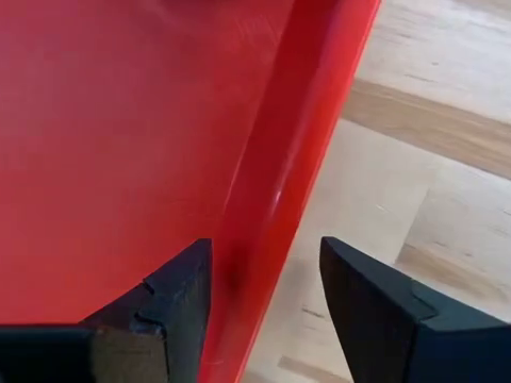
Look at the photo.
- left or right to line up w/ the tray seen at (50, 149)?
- From what I can see, left.
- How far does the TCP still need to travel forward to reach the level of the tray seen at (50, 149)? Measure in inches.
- That'd be 1.1 inches.
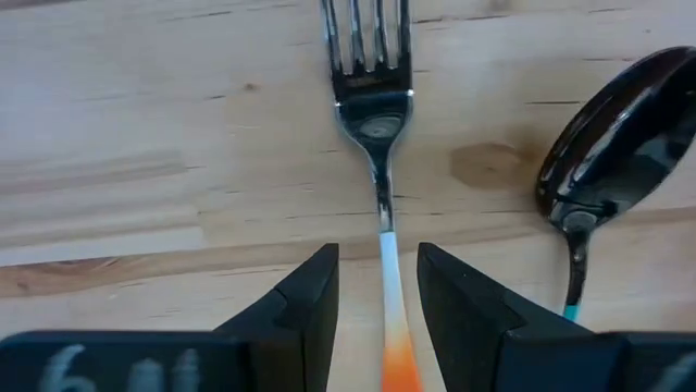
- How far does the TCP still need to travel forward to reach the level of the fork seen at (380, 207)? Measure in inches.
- That'd be 1.0 inches.
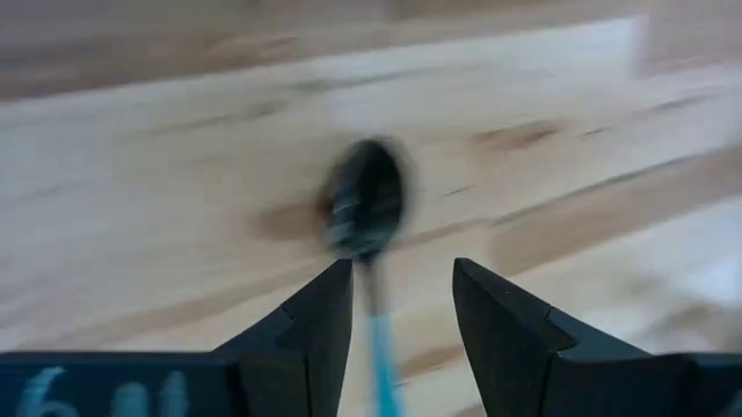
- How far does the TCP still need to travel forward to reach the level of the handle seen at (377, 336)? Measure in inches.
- That'd be 2.9 inches.
